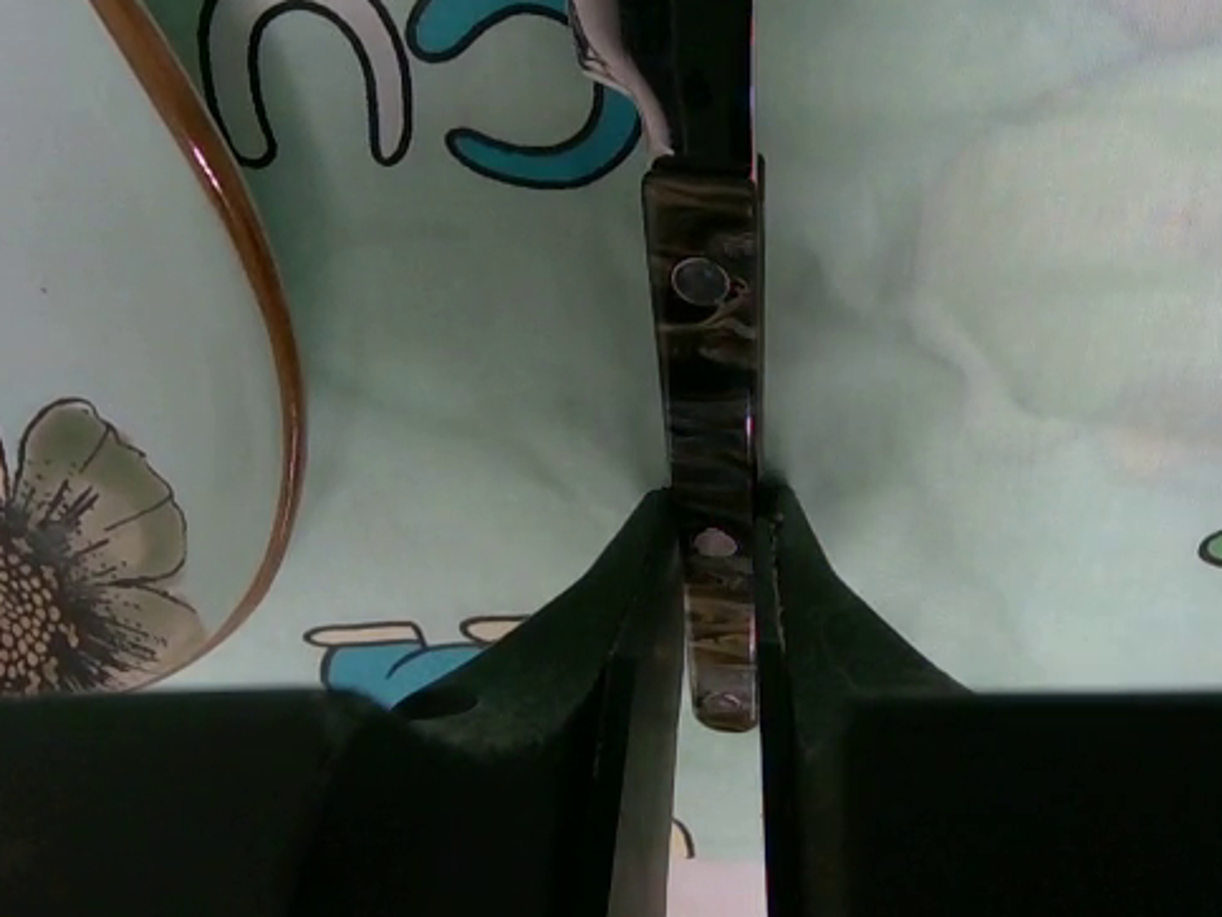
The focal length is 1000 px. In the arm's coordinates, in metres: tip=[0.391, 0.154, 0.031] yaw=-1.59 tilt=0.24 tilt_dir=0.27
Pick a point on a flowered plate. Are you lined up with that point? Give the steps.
Flowered plate: pixel (124, 392)
Where the gripper would land: (724, 505)
Error right in the image ≈ -0.079 m
Error up in the image ≈ 0.025 m
Image right, in the arm's axes = (cos(yaw), sin(yaw)) = (cos(-1.59), sin(-1.59)) = (-0.019, -1.000)
Image up, in the arm's axes = (-sin(yaw), cos(yaw)) = (1.000, -0.019)
Move = error right × image right + error up × image up = -0.079 × (-0.019, -1.000) + 0.025 × (1.000, -0.019) = (0.027, 0.079) m
Target = tip + move = (0.391, 0.154) + (0.027, 0.079) = (0.418, 0.233) m
Length of the move = √(0.027² + 0.079²) = 0.083 m
Lined up (within 0.02 m)? 0.083 ≥ 0.02, so no
